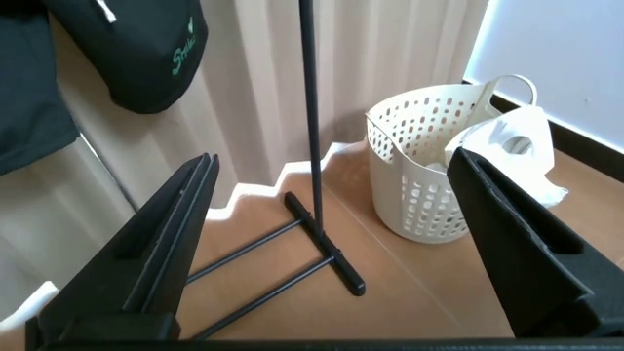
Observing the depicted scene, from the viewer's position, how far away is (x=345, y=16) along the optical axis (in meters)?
0.918

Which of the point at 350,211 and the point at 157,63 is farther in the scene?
the point at 350,211

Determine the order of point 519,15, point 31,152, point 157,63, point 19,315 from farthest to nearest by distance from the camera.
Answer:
point 519,15, point 19,315, point 157,63, point 31,152

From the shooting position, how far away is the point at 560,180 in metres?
1.103

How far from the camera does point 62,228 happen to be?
0.808 m

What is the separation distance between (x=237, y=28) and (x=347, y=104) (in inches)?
19.87

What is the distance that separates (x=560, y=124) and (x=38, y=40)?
1479 mm

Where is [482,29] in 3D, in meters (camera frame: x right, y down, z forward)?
(0.699, -0.575, 1.284)

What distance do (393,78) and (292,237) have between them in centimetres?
68.0

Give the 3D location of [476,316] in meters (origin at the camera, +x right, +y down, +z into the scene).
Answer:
(0.422, 0.360, 0.798)

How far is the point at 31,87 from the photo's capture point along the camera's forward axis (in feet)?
1.134

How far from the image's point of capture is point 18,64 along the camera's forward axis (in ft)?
1.098

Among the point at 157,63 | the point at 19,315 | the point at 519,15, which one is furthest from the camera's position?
the point at 519,15

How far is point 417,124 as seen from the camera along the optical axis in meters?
1.044

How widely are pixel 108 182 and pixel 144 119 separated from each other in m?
0.174

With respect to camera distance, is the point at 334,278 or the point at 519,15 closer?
the point at 334,278

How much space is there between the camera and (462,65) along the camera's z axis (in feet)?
4.474

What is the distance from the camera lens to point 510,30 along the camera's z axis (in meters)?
1.196

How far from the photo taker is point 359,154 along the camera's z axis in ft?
4.108

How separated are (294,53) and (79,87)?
0.521m

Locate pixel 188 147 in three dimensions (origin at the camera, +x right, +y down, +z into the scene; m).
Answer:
(-0.316, -0.067, 0.853)

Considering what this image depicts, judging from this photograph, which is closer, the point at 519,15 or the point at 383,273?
the point at 383,273

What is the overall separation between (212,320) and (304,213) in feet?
1.313
